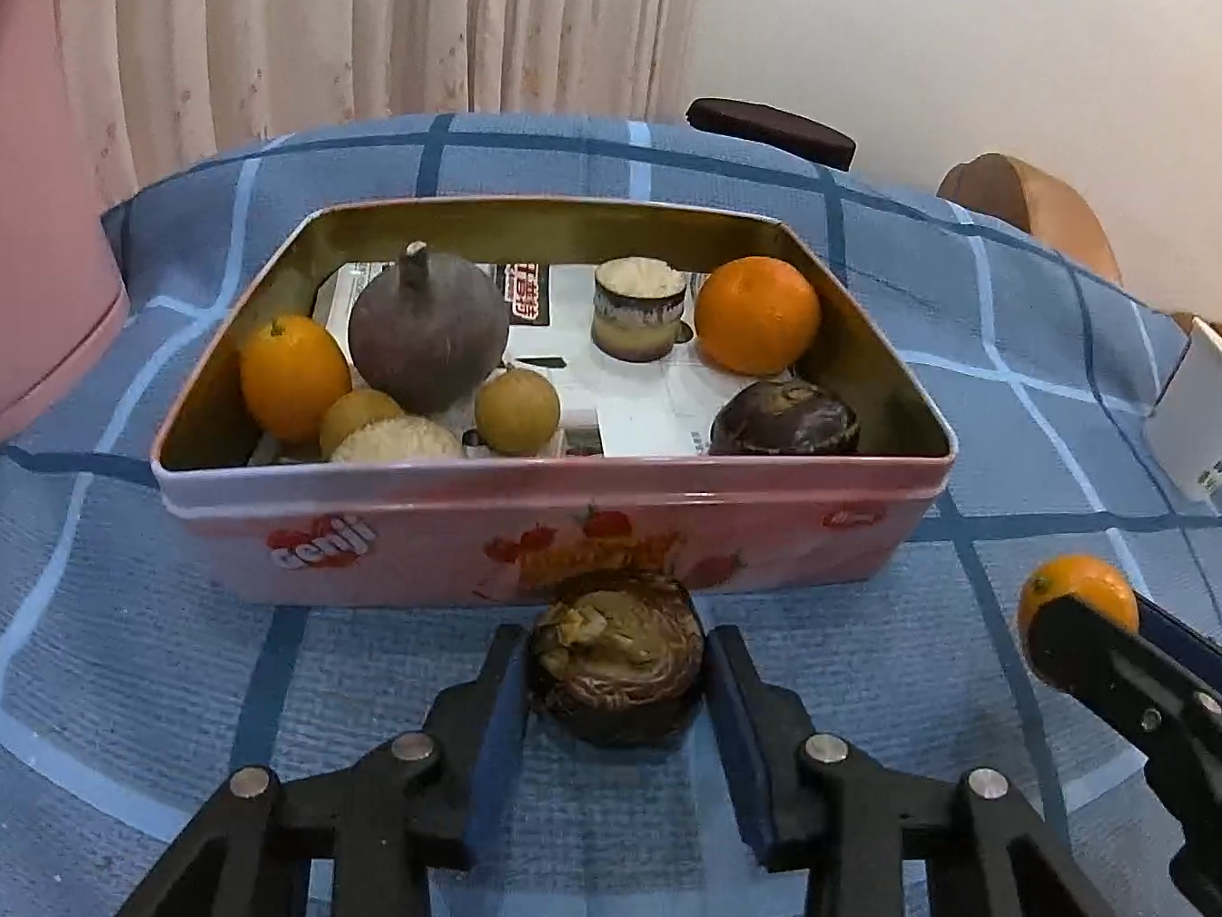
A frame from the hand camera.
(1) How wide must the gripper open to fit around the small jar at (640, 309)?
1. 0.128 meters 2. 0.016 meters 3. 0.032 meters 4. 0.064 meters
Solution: 3.
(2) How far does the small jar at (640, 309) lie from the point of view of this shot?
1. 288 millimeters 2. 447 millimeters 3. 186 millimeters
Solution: 3.
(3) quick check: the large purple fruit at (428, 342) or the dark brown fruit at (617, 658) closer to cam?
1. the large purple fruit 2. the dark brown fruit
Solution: 2.
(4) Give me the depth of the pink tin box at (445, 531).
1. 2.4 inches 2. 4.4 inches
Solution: 2.
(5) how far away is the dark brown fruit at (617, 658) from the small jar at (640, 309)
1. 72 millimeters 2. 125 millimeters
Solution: 2.
